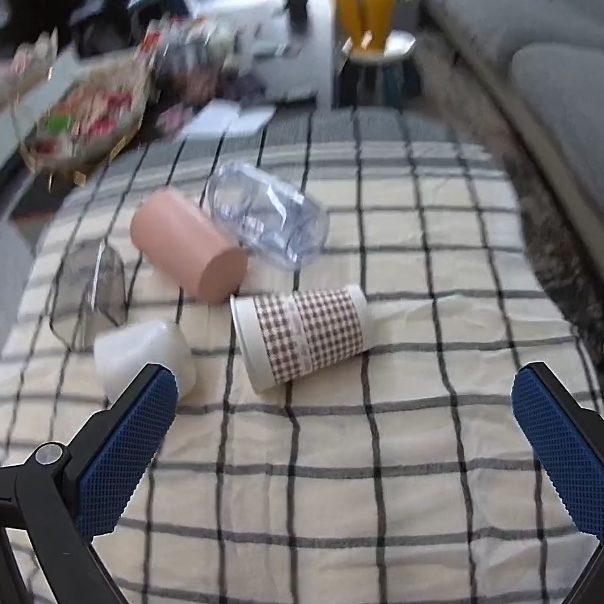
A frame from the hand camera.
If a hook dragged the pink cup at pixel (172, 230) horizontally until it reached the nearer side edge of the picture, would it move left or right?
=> left
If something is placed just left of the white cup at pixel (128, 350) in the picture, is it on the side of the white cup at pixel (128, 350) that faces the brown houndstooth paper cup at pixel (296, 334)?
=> no
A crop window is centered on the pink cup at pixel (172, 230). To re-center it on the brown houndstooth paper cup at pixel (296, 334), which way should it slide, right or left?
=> right
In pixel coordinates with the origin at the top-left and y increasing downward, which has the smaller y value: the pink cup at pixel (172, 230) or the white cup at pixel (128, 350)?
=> the pink cup
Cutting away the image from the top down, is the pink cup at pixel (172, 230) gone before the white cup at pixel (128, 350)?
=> yes
